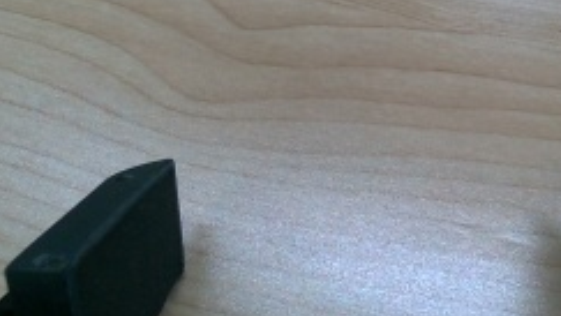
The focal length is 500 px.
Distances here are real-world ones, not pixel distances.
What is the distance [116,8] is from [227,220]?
72 millimetres

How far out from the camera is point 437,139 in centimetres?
11.4

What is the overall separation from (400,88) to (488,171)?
3.0cm

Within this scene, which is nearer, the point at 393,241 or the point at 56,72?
the point at 393,241

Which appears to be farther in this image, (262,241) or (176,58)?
(176,58)

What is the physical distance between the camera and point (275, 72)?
0.128 m

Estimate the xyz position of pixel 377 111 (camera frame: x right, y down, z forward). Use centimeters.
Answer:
(2.4, -1.1, 12.0)

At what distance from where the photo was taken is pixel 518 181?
4.24 inches

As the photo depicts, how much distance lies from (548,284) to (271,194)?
61mm

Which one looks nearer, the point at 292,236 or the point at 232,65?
the point at 292,236

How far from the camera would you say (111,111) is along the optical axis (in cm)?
12.6

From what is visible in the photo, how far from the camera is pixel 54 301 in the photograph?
64 millimetres

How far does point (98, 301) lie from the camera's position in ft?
0.224

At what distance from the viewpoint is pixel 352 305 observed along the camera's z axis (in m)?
0.098

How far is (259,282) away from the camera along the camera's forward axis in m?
0.102

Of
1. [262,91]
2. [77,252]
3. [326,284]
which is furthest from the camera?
[262,91]

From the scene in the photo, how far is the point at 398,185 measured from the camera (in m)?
0.110

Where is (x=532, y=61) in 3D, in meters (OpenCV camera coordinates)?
(0.065, -0.025, 0.123)

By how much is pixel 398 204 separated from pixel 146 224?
0.053 meters

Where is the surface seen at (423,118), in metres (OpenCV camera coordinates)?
(0.034, -0.009, 0.117)

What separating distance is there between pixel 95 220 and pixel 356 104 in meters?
0.069

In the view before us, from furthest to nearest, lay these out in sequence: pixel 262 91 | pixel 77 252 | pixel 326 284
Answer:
pixel 262 91, pixel 326 284, pixel 77 252

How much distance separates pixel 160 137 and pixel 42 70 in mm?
39
